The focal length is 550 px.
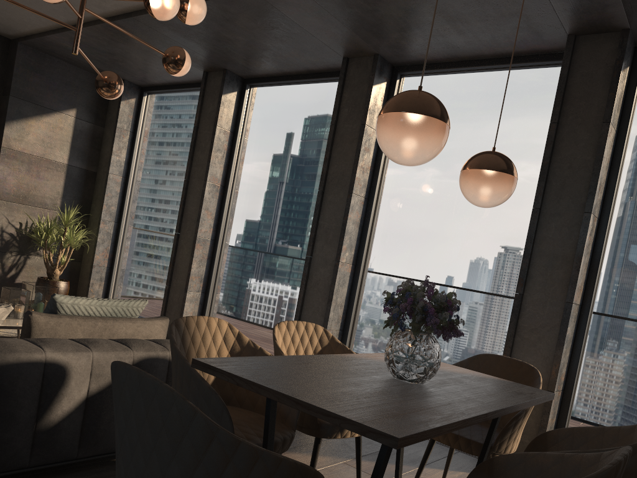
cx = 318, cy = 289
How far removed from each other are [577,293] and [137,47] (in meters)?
4.85

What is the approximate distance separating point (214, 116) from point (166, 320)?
352 centimetres

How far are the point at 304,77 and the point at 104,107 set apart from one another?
10.4ft

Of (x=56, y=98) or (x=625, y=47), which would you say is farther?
(x=56, y=98)

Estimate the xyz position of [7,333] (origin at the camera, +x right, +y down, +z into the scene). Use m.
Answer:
(-2.80, 0.40, 4.95)

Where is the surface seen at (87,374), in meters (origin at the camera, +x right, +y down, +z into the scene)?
(-1.02, 0.38, 2.43)

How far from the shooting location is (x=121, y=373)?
1.28 meters

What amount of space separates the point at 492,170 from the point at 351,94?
2.93 meters

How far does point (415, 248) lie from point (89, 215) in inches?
185

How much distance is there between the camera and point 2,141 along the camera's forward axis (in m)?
6.31

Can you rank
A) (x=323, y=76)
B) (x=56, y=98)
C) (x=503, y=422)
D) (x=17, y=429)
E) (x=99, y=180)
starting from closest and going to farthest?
1. (x=17, y=429)
2. (x=503, y=422)
3. (x=323, y=76)
4. (x=56, y=98)
5. (x=99, y=180)

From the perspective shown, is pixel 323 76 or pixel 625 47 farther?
pixel 323 76

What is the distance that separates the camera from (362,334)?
4.91 metres

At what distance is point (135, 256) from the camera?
7.05 meters

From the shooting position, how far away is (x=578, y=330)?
3815 millimetres

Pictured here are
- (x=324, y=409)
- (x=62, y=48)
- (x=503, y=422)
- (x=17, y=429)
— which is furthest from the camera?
(x=62, y=48)

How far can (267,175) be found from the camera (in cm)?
577

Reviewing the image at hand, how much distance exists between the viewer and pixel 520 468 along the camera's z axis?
5.57ft

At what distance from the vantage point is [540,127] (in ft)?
13.5

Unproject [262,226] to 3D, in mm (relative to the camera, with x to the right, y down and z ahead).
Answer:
(-590, -661, 5756)

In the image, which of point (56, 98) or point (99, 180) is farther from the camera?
point (99, 180)

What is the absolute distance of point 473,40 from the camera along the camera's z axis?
4120mm

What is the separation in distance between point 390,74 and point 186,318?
11.6ft
